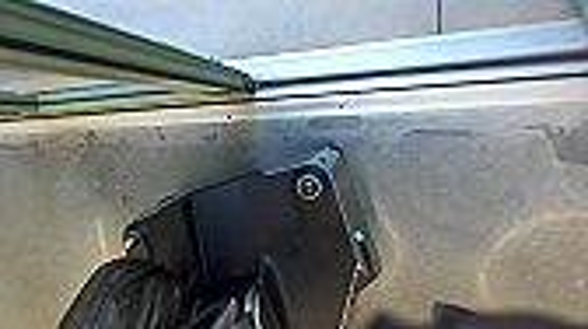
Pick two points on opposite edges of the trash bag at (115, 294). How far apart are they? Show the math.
Physical span ~ 21.1 cm
Edges: (78, 294), (183, 294)
Span in the image = 183 - 78 = 105 px
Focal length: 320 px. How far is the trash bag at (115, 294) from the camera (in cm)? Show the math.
Distance = focal length * physical span / span in the image = 320 * 21.1 / 105 = 64.3 cm
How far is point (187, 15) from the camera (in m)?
1.04
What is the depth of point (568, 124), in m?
0.77
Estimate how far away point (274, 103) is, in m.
0.98
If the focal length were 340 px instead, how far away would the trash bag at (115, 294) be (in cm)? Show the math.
Distance = focal length * physical span / span in the image = 340 * 21.1 / 105 = 68.3 cm
